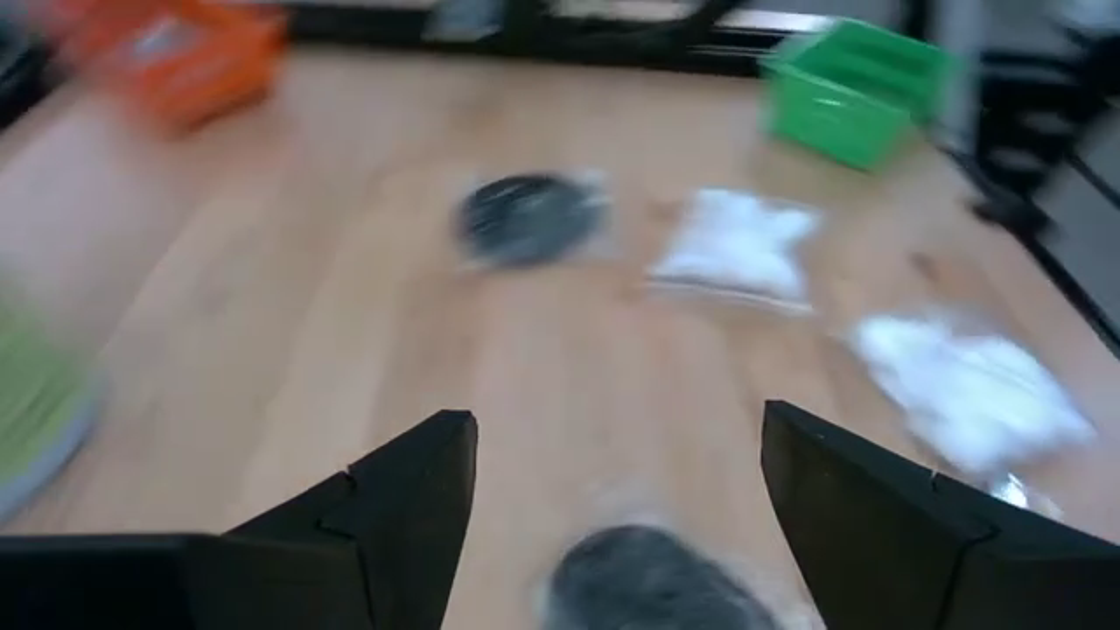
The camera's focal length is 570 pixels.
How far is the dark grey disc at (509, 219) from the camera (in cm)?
37.0
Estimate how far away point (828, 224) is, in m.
0.395
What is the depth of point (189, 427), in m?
0.257
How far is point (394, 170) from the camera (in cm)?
39.5
